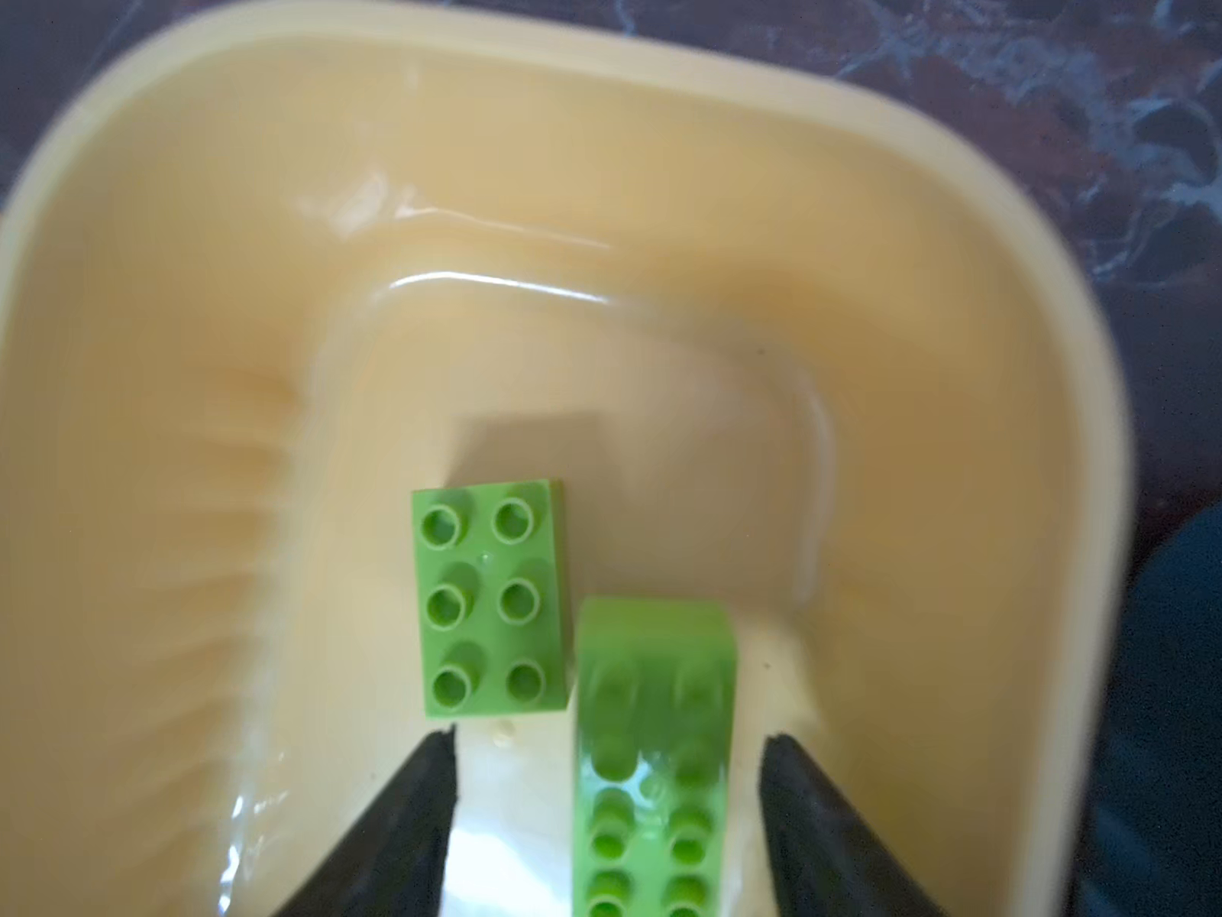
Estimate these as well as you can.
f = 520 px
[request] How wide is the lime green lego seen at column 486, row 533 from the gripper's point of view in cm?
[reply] 3.1 centimeters.
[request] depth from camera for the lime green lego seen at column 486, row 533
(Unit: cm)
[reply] 11.0 centimeters.
